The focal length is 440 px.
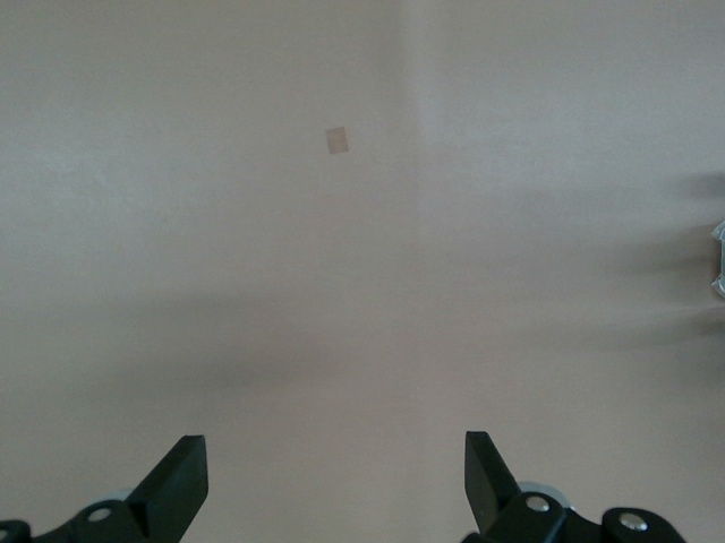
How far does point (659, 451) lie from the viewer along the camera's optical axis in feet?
1.949

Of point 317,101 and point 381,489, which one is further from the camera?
point 381,489

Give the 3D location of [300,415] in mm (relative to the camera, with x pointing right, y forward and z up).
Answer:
(-88, 588, -187)

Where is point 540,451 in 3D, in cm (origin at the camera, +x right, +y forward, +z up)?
(23.8, 59.5, -24.0)

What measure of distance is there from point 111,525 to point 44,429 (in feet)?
2.101

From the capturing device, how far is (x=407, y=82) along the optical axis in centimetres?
52.8

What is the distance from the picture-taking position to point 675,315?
56.7cm

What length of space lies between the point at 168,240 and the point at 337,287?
0.731ft

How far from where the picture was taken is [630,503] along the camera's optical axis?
0.605m

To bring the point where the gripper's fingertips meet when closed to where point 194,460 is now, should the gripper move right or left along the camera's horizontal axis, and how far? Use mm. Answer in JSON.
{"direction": "left", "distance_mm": 45}

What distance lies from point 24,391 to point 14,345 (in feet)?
0.212

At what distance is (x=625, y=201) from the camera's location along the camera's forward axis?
54.7 cm

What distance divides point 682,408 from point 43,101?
35.85 inches

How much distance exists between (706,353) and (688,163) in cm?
25.0

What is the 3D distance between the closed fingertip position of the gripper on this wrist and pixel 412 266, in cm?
40.8

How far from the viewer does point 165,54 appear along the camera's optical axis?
524 mm

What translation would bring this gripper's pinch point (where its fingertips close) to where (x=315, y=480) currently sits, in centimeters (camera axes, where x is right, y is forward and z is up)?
(-5.9, 43.7, -21.9)

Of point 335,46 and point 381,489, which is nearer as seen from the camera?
point 335,46

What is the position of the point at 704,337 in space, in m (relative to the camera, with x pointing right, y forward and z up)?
(0.444, 0.571, -0.081)

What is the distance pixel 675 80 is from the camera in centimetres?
52.6

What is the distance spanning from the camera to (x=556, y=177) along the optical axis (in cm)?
54.3

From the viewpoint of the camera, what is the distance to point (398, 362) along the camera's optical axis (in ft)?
1.894

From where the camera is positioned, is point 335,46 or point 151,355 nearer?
point 335,46

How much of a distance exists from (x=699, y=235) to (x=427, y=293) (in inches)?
13.88

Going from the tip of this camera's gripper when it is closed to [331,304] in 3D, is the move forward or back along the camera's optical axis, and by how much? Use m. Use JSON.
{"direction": "forward", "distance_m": 0.403}
